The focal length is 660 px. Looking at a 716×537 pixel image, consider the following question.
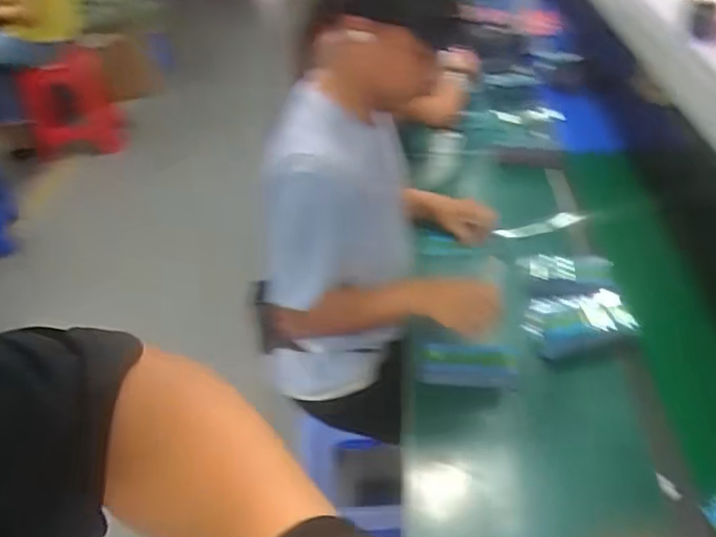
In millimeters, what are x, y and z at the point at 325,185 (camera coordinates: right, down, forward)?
(-48, -126, 1029)

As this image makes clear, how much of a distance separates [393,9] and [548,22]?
148.8 centimetres

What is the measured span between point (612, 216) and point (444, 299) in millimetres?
516

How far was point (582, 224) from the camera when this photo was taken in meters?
1.360

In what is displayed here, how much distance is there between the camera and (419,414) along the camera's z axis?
113.3cm

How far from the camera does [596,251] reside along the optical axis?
1327mm

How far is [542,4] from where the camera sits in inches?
91.66

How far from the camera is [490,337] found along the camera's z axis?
1.110 meters

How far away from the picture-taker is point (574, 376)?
1055mm

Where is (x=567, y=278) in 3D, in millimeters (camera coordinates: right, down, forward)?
(400, 19, 1228)

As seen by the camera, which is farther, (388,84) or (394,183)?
(394,183)

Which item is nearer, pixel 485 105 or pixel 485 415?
pixel 485 415

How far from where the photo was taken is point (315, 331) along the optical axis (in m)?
1.121

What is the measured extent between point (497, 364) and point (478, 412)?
0.099 metres

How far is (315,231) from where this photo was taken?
1098mm

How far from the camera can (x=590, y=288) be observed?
117.9 cm

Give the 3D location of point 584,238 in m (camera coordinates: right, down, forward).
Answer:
(0.478, -0.063, 1.358)

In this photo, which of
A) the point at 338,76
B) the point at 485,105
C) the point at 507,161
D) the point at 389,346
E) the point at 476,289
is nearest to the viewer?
the point at 476,289

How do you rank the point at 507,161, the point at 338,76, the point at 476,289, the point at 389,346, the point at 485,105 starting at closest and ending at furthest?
the point at 476,289
the point at 338,76
the point at 389,346
the point at 507,161
the point at 485,105

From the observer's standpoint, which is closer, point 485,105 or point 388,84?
point 388,84

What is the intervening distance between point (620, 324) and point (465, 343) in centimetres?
26.1

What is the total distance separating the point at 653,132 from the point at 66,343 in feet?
6.635

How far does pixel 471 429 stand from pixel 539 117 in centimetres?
110.9
